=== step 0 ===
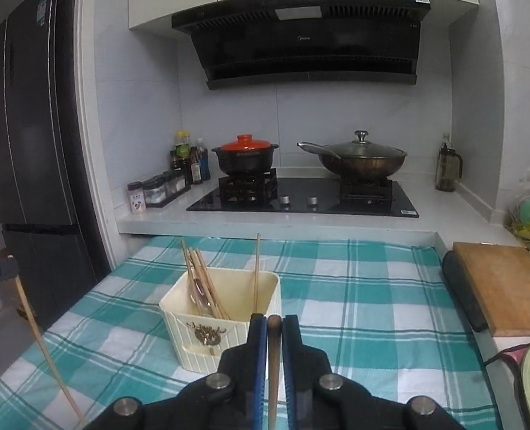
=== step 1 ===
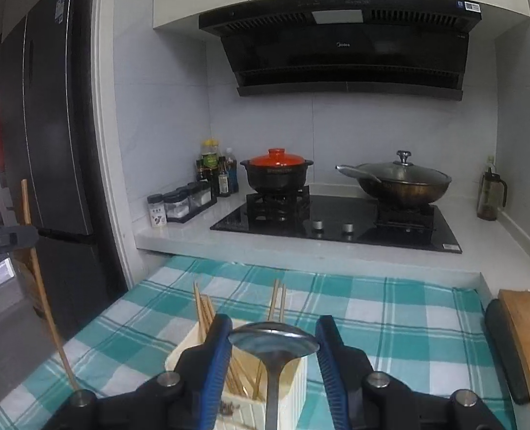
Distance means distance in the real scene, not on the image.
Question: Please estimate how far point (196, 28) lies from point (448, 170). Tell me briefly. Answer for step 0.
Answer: My estimate is 43.8 inches.

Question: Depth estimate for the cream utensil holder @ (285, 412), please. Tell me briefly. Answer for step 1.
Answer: That's 10.9 inches.

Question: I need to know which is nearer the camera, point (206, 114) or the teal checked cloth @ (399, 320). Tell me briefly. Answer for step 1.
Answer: Going with the teal checked cloth @ (399, 320).

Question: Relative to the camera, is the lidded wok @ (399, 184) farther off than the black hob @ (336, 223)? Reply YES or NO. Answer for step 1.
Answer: NO

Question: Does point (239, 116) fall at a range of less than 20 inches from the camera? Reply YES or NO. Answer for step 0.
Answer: NO

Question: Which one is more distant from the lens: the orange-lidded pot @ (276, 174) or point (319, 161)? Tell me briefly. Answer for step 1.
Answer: Point (319, 161) is deeper.

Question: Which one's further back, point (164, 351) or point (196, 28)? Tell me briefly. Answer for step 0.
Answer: Point (196, 28) is more distant.

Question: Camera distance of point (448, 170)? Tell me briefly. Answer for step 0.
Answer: 40.4 inches from the camera.

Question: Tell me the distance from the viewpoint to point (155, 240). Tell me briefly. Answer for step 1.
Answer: Maybe 35.2 inches.

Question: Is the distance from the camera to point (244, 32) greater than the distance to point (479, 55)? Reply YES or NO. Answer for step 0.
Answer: YES

